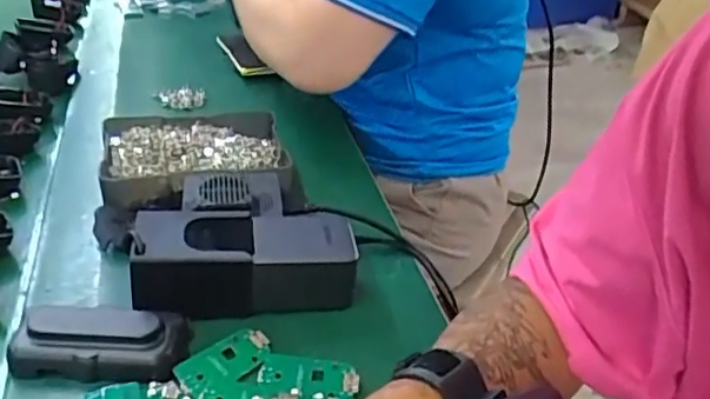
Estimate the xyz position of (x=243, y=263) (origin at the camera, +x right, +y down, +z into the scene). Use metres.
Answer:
(-0.076, 0.043, 0.455)

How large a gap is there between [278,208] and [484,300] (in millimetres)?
187

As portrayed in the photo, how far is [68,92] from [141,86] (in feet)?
0.599

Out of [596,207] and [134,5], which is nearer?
[596,207]

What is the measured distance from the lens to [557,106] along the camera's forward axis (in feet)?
8.396

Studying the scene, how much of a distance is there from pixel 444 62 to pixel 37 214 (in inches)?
17.70

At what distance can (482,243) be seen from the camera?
0.862m

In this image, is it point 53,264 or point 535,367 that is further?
point 53,264

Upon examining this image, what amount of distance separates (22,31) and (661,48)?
2.149 metres

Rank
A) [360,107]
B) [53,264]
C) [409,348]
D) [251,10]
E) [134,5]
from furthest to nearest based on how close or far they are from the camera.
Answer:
1. [134,5]
2. [360,107]
3. [251,10]
4. [53,264]
5. [409,348]

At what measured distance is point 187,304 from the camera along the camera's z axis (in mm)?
467

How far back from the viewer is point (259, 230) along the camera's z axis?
18.98 inches

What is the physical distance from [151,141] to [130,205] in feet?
0.317

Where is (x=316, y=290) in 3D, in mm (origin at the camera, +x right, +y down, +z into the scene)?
(-28, 66, 483)

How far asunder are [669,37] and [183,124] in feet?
7.169

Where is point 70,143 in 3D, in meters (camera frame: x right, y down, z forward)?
(-0.304, -0.060, 0.711)

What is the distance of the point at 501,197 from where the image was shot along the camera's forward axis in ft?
2.782

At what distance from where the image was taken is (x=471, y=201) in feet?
2.701

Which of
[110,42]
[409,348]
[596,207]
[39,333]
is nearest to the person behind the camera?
[596,207]

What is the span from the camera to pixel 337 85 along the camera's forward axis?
68.1 centimetres

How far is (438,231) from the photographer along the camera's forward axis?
82.1 cm

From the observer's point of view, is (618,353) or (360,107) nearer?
(618,353)

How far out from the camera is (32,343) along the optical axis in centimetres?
41.8
